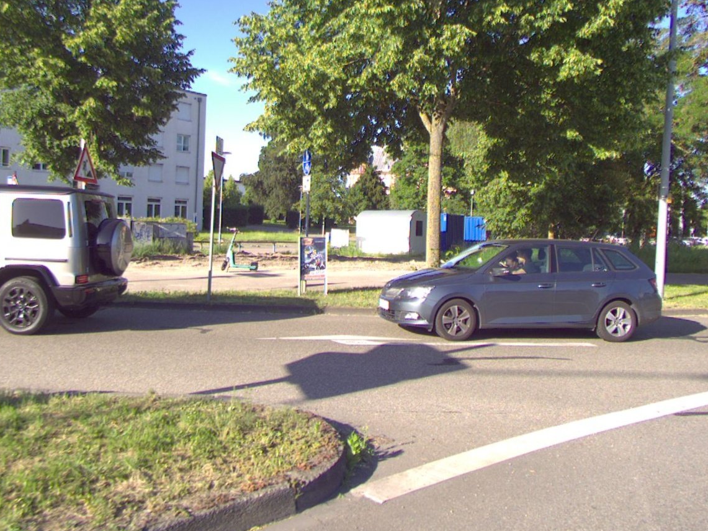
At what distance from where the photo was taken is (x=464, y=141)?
32.0 m

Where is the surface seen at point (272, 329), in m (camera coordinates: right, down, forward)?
(-1.19, 0.90, 8.94)

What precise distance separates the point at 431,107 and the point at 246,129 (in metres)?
4.45

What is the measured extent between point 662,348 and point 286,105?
7811 millimetres

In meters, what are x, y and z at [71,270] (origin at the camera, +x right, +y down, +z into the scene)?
(-3.69, 0.07, 7.67)

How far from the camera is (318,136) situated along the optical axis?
12611 mm

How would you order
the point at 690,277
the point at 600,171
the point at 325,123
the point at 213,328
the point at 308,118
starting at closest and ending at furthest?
1. the point at 213,328
2. the point at 325,123
3. the point at 308,118
4. the point at 690,277
5. the point at 600,171

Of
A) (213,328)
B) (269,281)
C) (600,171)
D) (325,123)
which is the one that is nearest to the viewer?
(213,328)

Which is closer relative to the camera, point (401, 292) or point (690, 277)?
point (401, 292)

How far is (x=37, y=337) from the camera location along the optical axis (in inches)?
294

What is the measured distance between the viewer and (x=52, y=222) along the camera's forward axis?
25.4 feet

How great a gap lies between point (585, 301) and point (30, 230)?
7.79m

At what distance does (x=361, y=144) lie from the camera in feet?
50.5

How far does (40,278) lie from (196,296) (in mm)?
4052

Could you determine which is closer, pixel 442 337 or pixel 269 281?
pixel 442 337

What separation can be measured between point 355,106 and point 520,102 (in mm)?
3836

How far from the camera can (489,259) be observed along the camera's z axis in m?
9.29

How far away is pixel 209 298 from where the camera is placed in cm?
1110

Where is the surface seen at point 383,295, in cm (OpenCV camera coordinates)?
(43, 44, 962)

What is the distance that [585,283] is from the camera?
366 inches

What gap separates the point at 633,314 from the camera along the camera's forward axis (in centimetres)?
953

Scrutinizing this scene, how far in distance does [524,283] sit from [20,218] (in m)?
7.01
